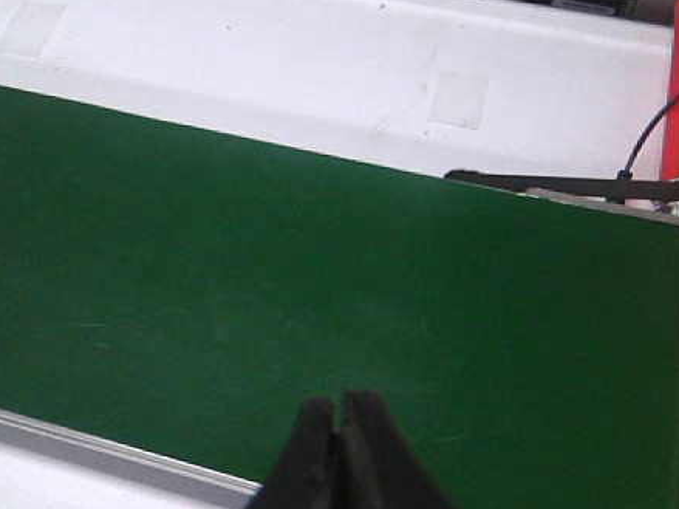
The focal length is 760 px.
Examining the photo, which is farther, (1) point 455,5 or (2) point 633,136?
(1) point 455,5

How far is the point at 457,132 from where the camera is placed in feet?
1.433

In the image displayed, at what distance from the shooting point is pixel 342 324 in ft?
1.001

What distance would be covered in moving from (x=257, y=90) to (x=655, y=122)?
0.224 m

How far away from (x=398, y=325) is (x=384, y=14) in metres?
0.258

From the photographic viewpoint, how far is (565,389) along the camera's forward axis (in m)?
0.288

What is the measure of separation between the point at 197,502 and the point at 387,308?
0.126 m

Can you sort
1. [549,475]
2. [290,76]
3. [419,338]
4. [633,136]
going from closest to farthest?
[549,475]
[419,338]
[633,136]
[290,76]

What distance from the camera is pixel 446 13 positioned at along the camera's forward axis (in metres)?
0.486

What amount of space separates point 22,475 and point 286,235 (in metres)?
0.165

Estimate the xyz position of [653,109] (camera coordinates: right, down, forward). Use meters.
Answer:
(0.181, -0.084, 0.442)

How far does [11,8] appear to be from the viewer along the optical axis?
1.648ft

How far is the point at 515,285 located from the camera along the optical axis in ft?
1.017

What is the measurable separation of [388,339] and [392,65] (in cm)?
22.2

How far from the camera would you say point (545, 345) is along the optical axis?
0.297m

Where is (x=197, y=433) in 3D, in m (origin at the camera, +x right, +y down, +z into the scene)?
(-0.053, 0.067, 0.286)

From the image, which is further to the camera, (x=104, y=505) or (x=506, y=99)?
(x=506, y=99)

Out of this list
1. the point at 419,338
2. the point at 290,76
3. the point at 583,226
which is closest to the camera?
the point at 419,338

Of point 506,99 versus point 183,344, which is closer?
point 183,344

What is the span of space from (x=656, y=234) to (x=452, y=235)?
3.30 inches

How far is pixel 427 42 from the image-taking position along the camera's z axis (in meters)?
0.474

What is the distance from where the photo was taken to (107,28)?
49.0 centimetres

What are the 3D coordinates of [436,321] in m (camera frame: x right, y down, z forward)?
(0.039, 0.026, 0.304)
